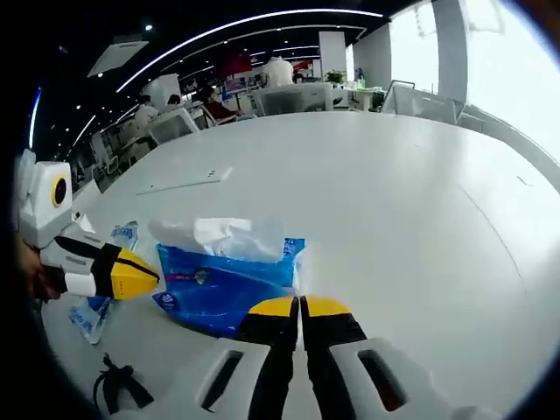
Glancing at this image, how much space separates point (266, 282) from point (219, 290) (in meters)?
0.042

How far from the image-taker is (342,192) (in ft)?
0.889

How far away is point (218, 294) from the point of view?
0.130 meters

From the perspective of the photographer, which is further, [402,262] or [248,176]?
[248,176]

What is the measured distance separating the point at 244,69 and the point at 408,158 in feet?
10.589

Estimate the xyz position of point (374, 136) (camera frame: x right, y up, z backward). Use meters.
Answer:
(0.227, 0.223, -0.465)

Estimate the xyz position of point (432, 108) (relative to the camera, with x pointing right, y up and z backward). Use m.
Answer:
(0.967, 0.742, -0.884)

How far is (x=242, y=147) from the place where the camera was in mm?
477

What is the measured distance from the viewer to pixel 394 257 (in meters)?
0.176

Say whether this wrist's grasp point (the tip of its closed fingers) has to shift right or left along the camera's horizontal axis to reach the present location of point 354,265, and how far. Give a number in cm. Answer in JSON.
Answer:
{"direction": "right", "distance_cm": 4.8}

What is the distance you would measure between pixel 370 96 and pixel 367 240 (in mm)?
2921

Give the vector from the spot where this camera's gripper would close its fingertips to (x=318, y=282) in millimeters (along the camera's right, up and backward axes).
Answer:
(10, -9, -39)

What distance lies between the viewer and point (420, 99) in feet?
2.875

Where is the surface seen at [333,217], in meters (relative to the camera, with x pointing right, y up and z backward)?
(0.048, -0.004, -0.232)

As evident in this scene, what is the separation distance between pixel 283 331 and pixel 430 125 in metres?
0.960

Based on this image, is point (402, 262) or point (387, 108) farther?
point (387, 108)

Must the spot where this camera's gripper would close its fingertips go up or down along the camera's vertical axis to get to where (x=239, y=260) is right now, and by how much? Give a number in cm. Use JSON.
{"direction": "up", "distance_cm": 2.0}

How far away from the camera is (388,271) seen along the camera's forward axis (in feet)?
0.539

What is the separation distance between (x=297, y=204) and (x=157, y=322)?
0.237 metres

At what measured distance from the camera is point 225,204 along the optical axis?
0.909ft

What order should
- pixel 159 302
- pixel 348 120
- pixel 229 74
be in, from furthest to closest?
1. pixel 229 74
2. pixel 348 120
3. pixel 159 302

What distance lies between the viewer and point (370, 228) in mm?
211

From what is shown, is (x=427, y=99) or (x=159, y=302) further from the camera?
(x=427, y=99)

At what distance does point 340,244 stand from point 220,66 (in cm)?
352.9

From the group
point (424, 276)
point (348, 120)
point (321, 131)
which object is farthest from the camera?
point (348, 120)

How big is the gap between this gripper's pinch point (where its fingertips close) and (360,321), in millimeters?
57

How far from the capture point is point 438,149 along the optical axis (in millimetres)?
402
